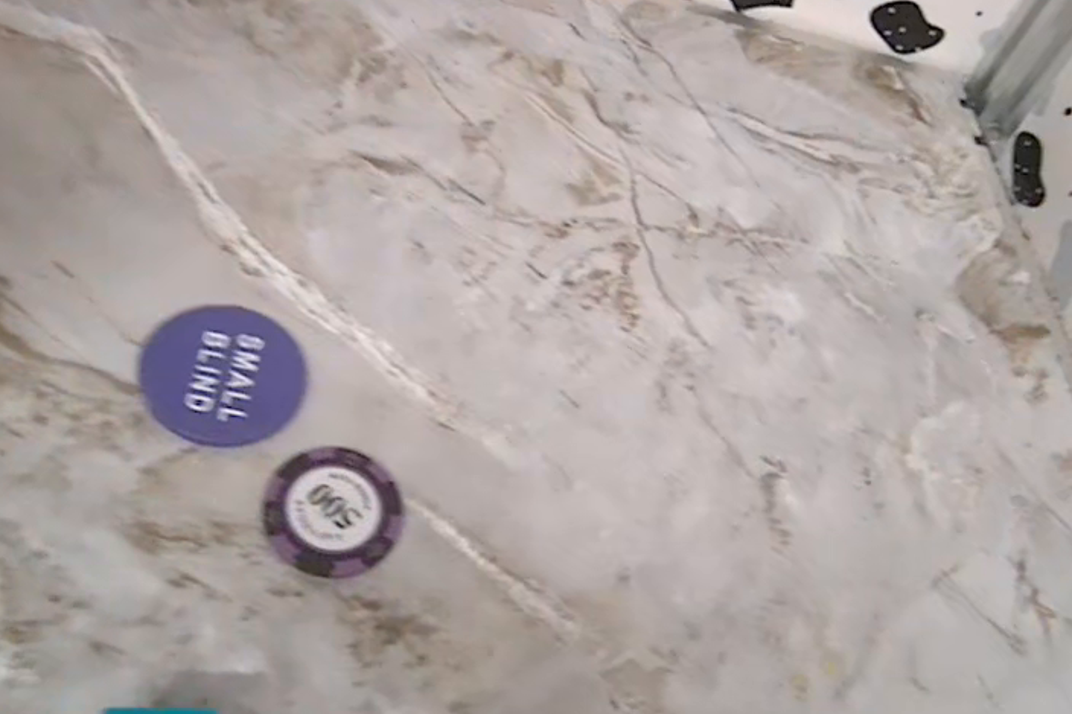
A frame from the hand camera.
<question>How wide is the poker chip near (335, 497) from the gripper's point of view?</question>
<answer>Looks like 3.9 cm.</answer>
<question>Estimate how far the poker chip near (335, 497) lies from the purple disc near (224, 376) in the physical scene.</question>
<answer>Approximately 5.0 cm.</answer>
